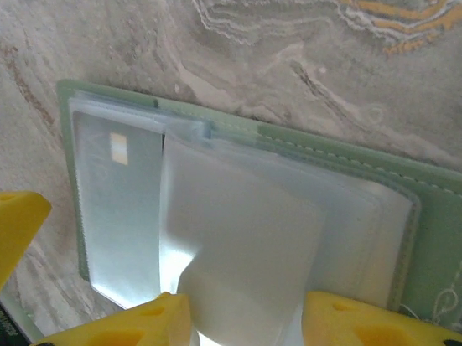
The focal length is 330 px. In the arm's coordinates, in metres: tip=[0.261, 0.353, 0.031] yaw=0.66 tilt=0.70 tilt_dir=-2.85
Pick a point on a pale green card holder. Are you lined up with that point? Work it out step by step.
Pale green card holder: pixel (457, 221)
Where the gripper would land if lowered straight down: (267, 293)
Gap right in the image: about 0.046 m
Gap up in the image: about 0.030 m
Image right, in the arm's axes = (cos(yaw), sin(yaw)) = (cos(0.66), sin(0.66)) = (0.790, 0.613)
Image up, in the arm's axes = (-sin(yaw), cos(yaw)) = (-0.613, 0.790)
Move = gap right * image right + gap up * image up = 0.046 * (0.790, 0.613) + 0.030 * (-0.613, 0.790) = (0.018, 0.052) m
Target = tip + move = (0.261, 0.353) + (0.018, 0.052) = (0.279, 0.405) m
Distance to move = sqrt(0.018^2 + 0.052^2) = 0.055 m
Lined up (within 0.02 m)? 0.055 >= 0.02, so no
